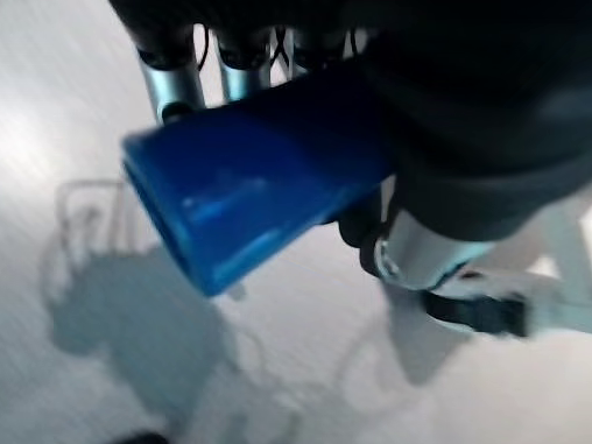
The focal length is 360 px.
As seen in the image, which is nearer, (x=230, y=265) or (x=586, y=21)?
(x=586, y=21)

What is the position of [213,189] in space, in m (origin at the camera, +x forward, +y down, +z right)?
(0.080, -0.007, -0.018)

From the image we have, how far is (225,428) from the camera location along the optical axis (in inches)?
14.39

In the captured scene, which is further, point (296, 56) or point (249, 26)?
point (296, 56)

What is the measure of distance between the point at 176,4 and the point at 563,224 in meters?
0.42

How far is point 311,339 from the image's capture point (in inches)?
16.79

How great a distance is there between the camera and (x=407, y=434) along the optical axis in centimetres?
48.9

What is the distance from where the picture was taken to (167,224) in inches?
3.34

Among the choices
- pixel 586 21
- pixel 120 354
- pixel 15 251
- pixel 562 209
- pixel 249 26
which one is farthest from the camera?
pixel 562 209

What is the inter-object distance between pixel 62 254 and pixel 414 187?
324 mm

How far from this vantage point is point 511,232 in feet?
0.29

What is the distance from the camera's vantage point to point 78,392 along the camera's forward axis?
0.30 m

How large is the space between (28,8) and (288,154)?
35.7 centimetres

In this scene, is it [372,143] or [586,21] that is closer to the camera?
[586,21]

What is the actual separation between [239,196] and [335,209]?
2.4 centimetres

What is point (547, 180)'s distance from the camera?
0.07 metres

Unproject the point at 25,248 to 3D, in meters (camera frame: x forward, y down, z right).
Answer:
(0.297, 0.022, -0.226)

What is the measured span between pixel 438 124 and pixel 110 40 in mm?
372

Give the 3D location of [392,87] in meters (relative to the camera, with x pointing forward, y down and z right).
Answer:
(0.067, -0.023, 0.017)

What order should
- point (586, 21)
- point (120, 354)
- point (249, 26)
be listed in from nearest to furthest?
point (586, 21), point (249, 26), point (120, 354)

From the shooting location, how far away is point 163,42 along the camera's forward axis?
0.09m

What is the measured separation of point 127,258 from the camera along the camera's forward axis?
13.20 inches

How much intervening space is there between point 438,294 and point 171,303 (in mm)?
332
